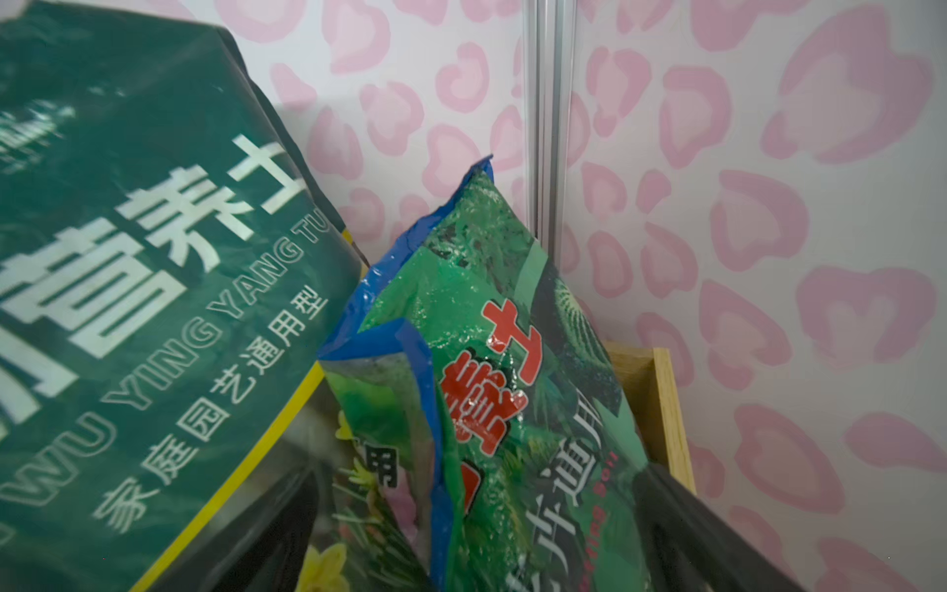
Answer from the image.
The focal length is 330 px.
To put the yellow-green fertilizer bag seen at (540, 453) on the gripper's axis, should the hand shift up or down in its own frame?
Down.
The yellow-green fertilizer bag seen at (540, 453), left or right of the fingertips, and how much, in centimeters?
Right 2.7 cm.
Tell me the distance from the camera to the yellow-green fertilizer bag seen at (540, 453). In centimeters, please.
About 13.2 cm.
